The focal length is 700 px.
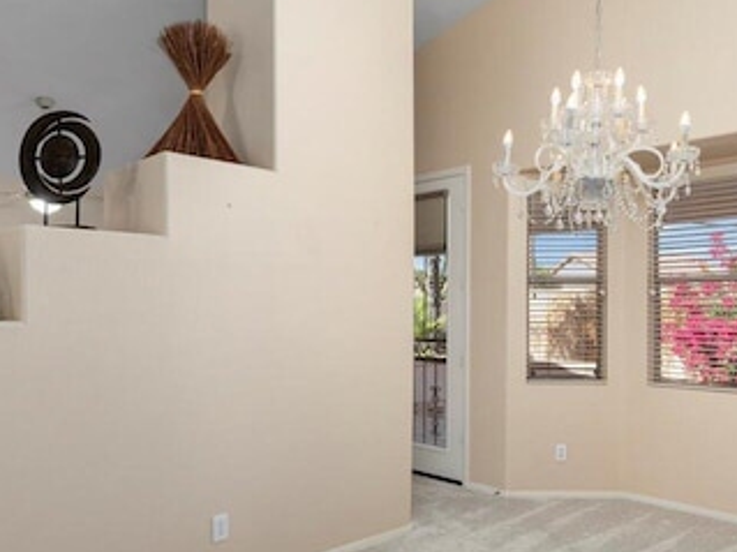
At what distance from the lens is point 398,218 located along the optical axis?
157 inches

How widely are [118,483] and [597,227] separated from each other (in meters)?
3.25

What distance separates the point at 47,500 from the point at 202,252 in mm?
1142

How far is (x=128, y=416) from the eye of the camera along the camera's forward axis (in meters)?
2.95

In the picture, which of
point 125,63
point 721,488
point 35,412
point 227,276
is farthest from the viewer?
point 125,63

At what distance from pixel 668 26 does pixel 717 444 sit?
8.18 feet

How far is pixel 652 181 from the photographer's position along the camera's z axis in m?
2.73

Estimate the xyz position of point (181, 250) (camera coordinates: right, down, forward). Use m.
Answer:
(-0.78, -0.10, 3.12)

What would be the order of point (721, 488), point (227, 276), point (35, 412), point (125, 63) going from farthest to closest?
1. point (125, 63)
2. point (721, 488)
3. point (227, 276)
4. point (35, 412)

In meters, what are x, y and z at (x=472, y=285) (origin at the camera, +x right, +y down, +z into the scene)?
(0.75, 0.07, 4.88)

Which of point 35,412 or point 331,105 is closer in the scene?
point 35,412

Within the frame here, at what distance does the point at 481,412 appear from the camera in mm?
4752

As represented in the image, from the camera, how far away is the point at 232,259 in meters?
3.29

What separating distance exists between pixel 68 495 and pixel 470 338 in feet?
9.25

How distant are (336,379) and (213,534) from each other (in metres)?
0.95

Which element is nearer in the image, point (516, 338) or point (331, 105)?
point (331, 105)

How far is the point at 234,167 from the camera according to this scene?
3.29 meters

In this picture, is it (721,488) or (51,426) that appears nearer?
(51,426)

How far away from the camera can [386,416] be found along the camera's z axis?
390 centimetres

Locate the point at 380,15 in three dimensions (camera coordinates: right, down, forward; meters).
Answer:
(0.09, -1.44, 3.96)

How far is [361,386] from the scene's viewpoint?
3.78 metres

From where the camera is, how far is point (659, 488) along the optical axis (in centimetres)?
425

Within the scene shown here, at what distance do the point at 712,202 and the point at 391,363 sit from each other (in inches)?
88.3
